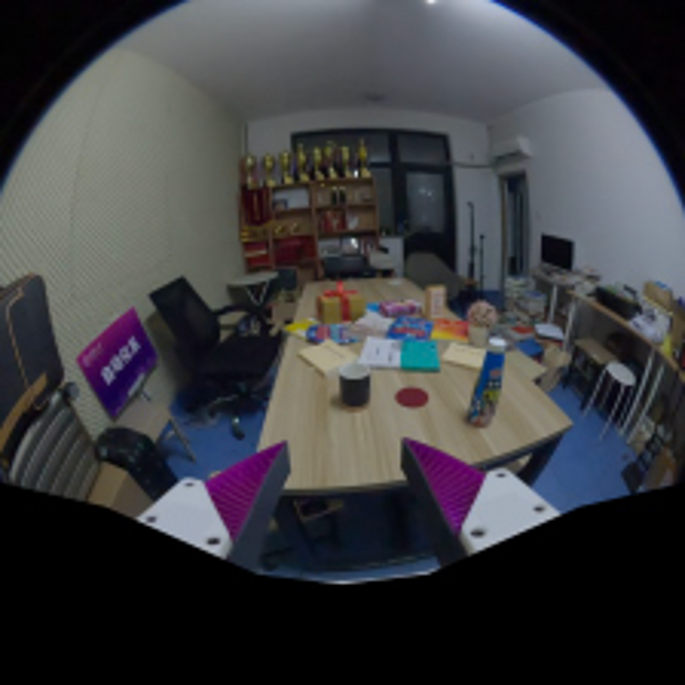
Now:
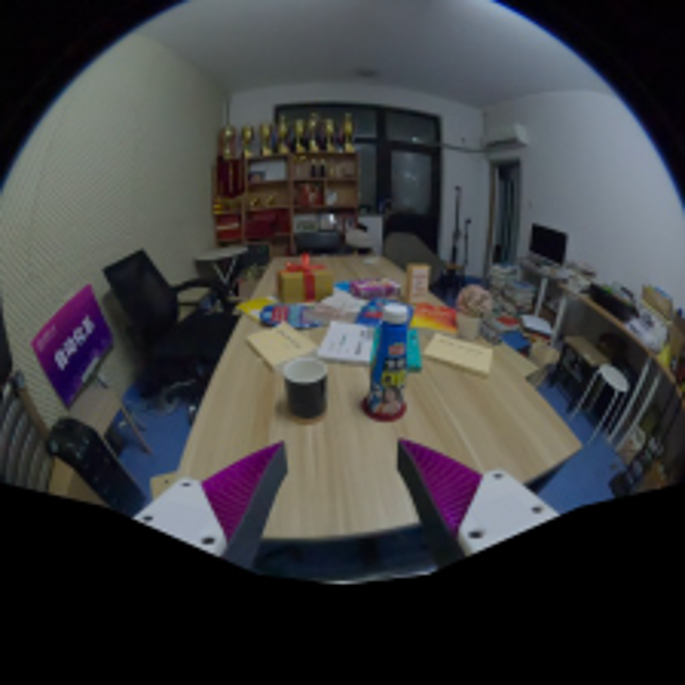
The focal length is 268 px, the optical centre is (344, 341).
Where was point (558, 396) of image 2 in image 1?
[570, 395]
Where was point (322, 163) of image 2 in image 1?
[341, 189]
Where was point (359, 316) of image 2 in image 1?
[388, 332]
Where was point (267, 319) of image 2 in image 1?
[313, 337]
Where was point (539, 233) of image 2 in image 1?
[548, 243]
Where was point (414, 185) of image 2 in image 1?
[429, 204]
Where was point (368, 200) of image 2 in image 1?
[387, 222]
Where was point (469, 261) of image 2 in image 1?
[485, 275]
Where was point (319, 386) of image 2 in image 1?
[365, 382]
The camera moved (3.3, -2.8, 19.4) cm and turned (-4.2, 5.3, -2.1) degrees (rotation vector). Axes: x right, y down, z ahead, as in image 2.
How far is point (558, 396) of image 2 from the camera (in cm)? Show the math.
Match in image 1: (570, 395)
Lens distortion: too large to triangulate
Estimated depth ≈ 157.7 cm
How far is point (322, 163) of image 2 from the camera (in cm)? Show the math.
Match in image 1: (341, 189)
Lens distortion: too large to triangulate
Estimated depth ≈ 282.3 cm
